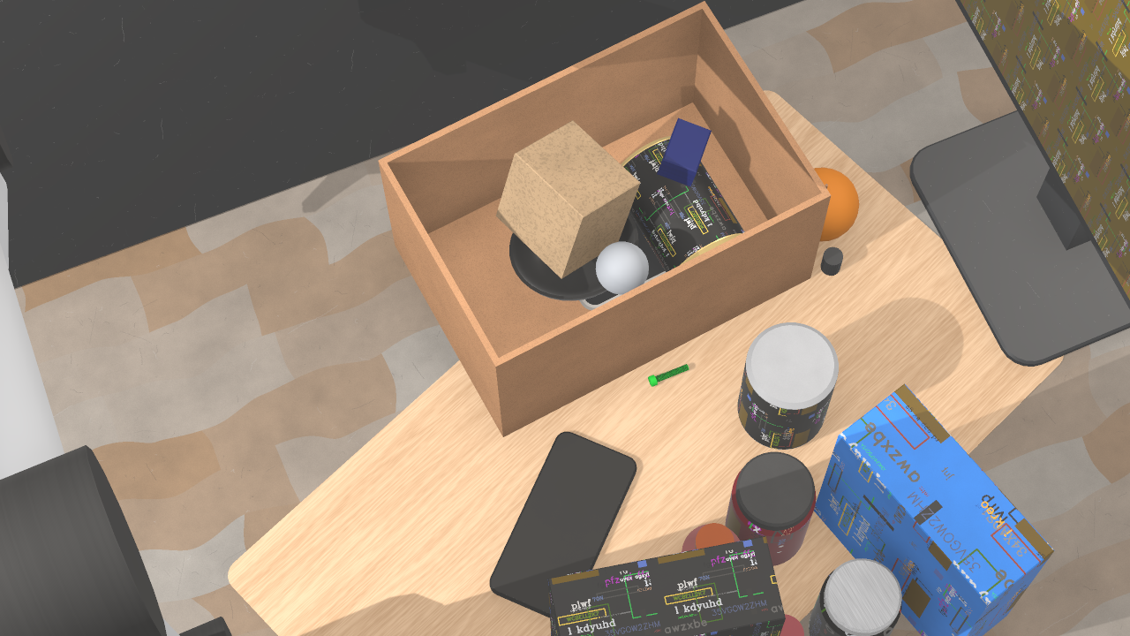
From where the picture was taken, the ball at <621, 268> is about 1.76 metres away.
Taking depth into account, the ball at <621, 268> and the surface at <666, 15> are 0.60 metres apart.
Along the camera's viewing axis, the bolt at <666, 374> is 1.87 metres out.
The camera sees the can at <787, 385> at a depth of 1.75 metres.
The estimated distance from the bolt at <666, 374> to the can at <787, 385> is 0.15 metres.
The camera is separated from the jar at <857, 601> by 1.68 metres.
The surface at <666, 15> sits 2.29 metres from the camera.
